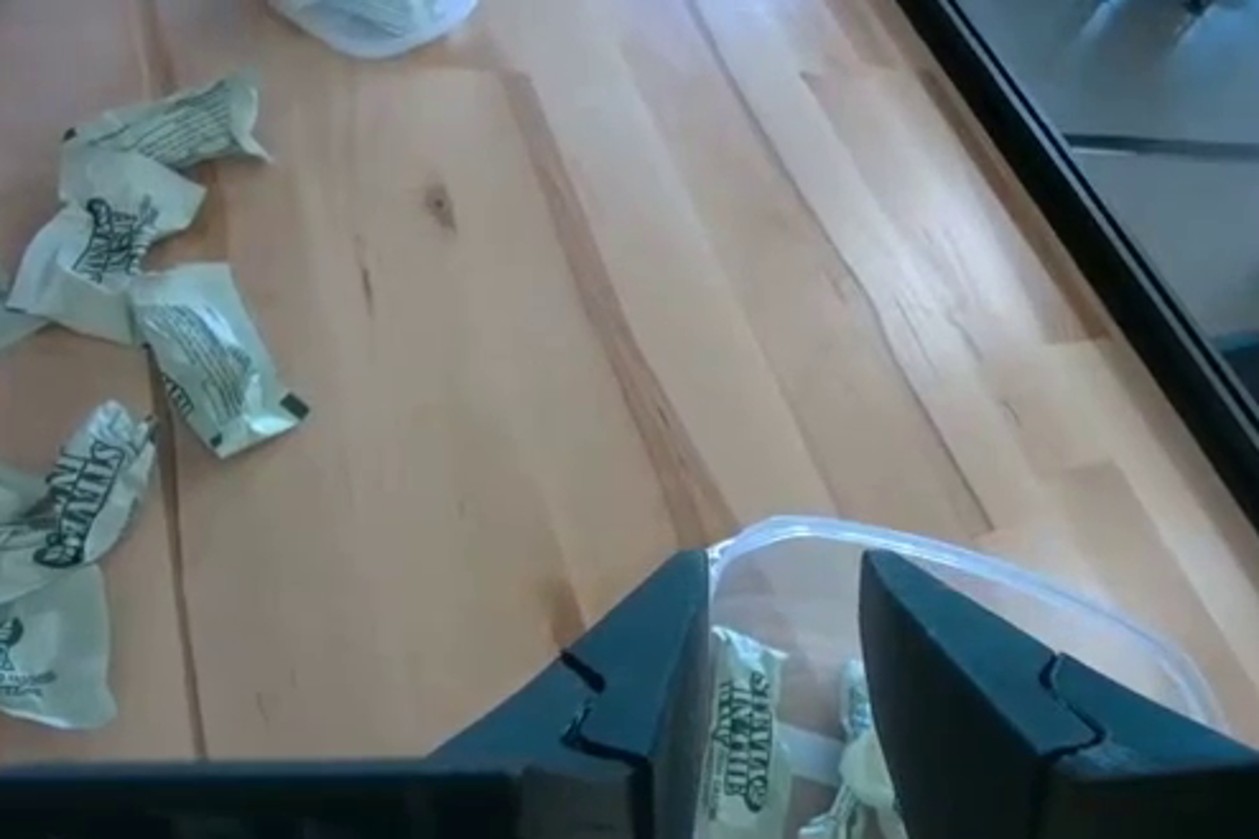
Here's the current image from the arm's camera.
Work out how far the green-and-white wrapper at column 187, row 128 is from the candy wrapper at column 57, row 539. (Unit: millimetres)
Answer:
Around 124 mm
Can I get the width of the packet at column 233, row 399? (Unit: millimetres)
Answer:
Around 25 mm
